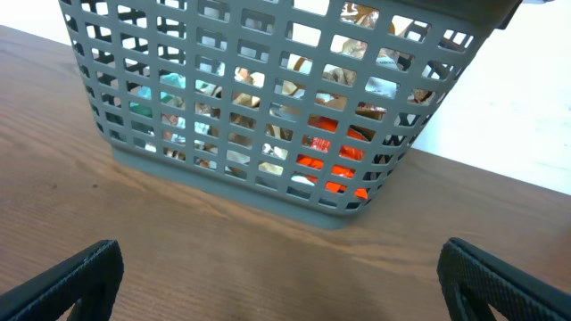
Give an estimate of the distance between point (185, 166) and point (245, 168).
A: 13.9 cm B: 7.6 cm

B

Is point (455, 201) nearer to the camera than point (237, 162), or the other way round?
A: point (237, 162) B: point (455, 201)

A

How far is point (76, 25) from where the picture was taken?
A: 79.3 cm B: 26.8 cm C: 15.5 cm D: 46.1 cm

B

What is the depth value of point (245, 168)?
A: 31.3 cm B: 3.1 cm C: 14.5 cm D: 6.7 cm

A

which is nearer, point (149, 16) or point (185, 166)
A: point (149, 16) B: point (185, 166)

A

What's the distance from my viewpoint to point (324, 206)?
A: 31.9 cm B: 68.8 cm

A

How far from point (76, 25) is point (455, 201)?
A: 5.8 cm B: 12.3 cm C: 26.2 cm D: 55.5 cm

D

